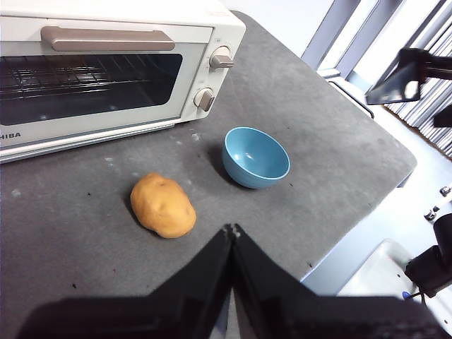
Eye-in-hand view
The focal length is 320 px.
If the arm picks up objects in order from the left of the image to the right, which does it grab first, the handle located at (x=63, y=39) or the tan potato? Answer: The handle
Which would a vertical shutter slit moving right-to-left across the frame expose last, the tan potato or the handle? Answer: The handle
